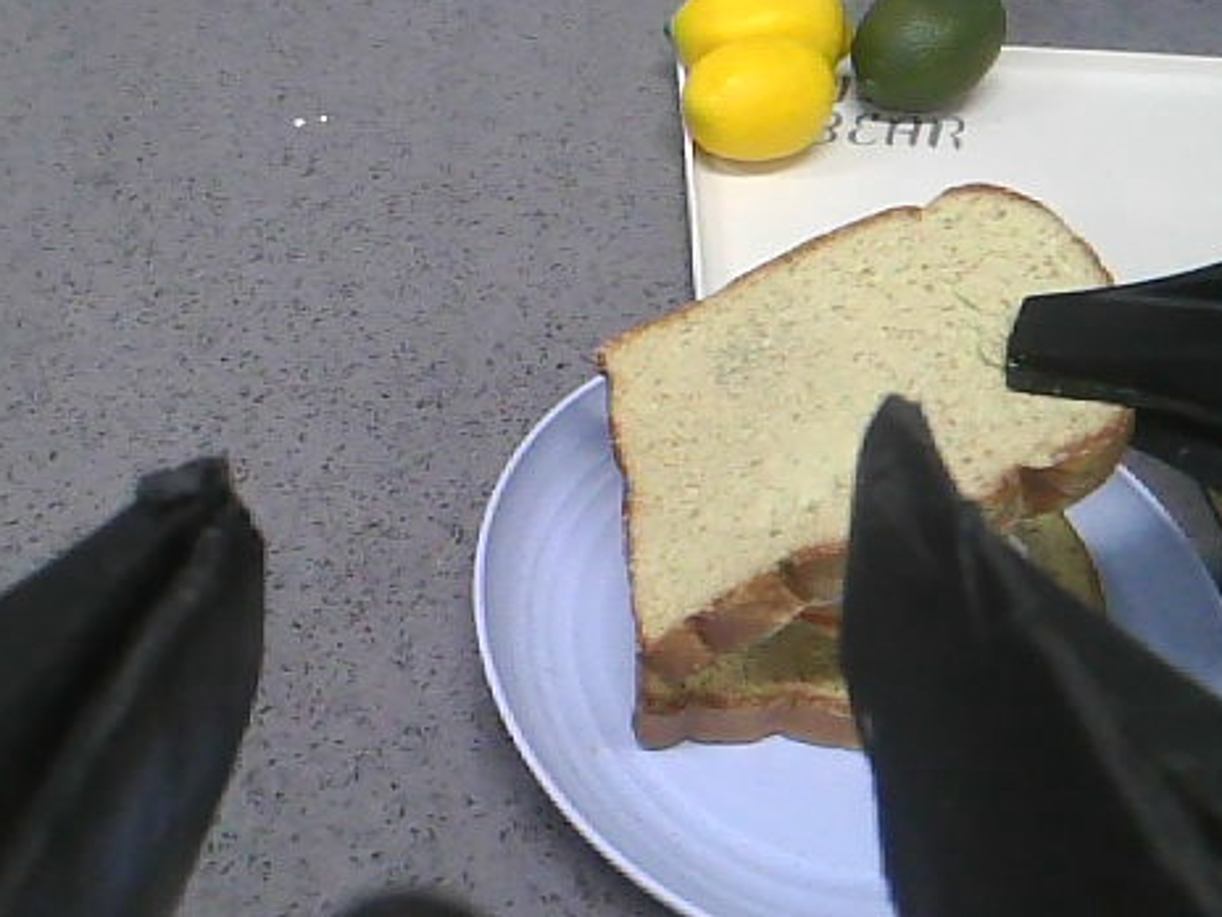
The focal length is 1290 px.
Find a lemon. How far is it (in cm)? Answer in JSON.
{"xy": [765, 90], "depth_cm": 58.0}
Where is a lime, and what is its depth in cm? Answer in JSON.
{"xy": [933, 30], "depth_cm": 61.5}
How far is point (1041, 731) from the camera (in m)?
0.082
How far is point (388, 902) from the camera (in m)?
0.334
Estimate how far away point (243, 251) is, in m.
0.546
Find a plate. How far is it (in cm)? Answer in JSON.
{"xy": [751, 839], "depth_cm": 35.6}
